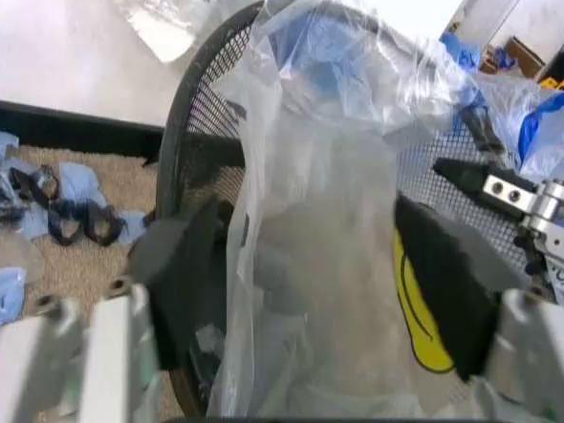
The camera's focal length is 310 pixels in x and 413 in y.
- the surface at x=475, y=184 z-depth: 22.0 centimeters
- the surface at x=88, y=168 z-depth: 44.6 centimeters
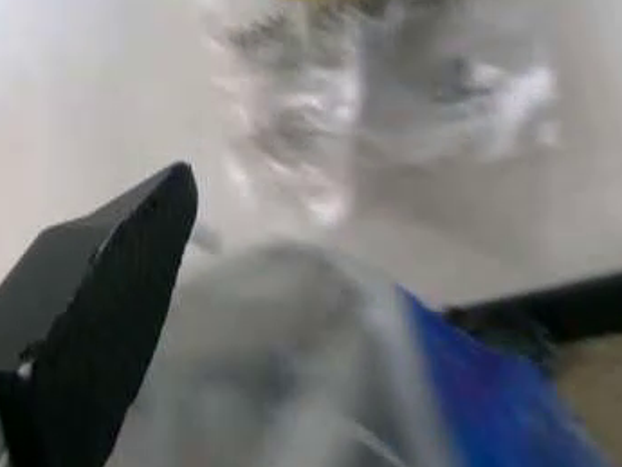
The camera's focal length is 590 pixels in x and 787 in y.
- the surface at x=568, y=329 z-depth: 55.4 centimeters
- the surface at x=561, y=92 z-depth: 46.7 centimeters
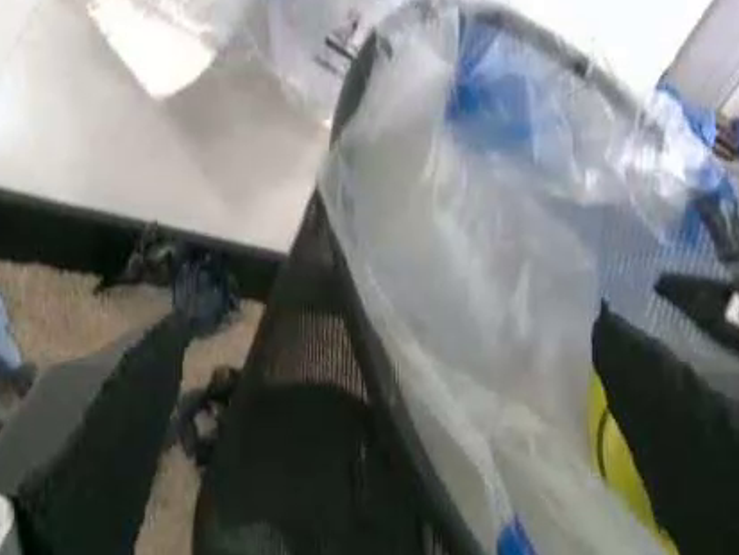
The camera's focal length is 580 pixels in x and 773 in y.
- the surface at x=378, y=376 z-depth: 16.1 centimeters
- the surface at x=405, y=101 z-depth: 22.6 centimeters
